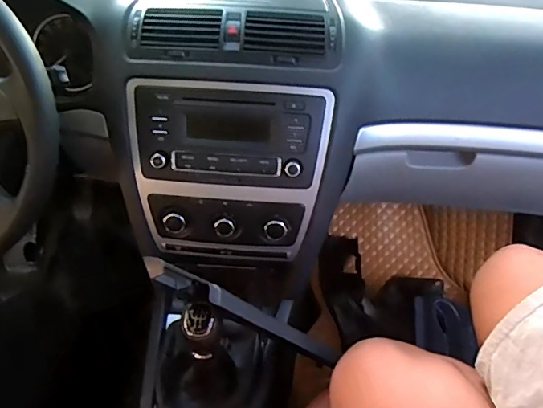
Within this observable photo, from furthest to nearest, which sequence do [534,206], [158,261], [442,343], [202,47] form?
1. [442,343]
2. [534,206]
3. [202,47]
4. [158,261]

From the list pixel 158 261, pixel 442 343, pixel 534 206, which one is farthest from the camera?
pixel 442 343

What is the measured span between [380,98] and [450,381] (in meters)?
0.365

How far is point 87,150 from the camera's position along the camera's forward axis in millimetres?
710

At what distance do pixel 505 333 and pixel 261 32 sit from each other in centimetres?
46.8

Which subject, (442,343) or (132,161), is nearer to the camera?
(132,161)

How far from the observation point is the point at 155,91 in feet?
2.031

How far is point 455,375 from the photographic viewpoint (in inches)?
20.78

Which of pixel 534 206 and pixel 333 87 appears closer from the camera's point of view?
pixel 333 87

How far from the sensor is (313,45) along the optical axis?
0.607 metres

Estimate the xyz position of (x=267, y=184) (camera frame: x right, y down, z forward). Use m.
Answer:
(-0.006, -0.027, 0.638)

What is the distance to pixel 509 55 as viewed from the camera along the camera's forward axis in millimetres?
663

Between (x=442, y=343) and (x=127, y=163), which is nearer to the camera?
(x=127, y=163)

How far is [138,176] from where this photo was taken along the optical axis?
0.648m

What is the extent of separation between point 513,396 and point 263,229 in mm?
357

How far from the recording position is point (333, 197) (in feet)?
2.222

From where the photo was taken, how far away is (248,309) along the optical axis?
1.827 feet

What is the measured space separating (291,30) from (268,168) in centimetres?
18.4

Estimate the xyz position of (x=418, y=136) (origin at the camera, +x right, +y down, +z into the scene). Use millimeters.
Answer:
(209, -97, 662)

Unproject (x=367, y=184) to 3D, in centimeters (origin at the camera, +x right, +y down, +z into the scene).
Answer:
(15.2, -3.1, 73.6)

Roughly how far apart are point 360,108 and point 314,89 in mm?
69

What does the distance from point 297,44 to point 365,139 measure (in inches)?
6.24

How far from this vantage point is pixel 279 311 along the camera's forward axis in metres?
0.710
